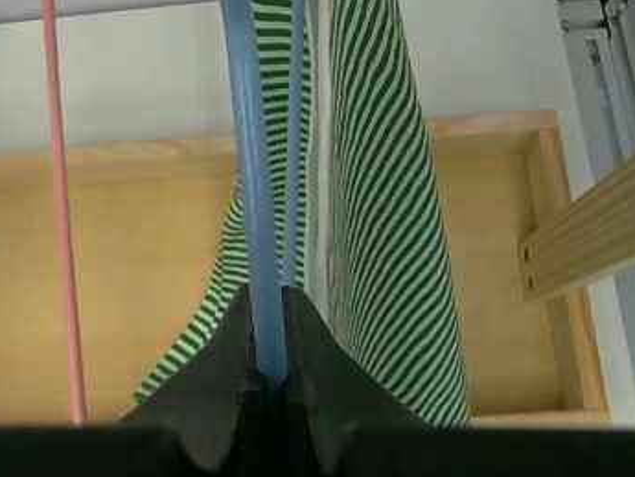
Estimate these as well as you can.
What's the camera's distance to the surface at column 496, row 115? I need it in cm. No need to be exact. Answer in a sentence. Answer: The surface at column 496, row 115 lies at roughly 56 cm from the camera.
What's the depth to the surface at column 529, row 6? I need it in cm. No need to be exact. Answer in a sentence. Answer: The estimated depth of the surface at column 529, row 6 from the camera is 64 cm.
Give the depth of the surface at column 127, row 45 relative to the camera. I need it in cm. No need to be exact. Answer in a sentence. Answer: The camera is separated from the surface at column 127, row 45 by 64 cm.
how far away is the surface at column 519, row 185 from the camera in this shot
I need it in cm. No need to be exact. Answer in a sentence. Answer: The estimated depth of the surface at column 519, row 185 from the camera is 59 cm.
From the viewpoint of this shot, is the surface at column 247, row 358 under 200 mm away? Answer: yes
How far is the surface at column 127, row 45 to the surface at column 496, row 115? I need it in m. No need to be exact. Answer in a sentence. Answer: The straight-line distance between the surface at column 127, row 45 and the surface at column 496, row 115 is 0.33 m.
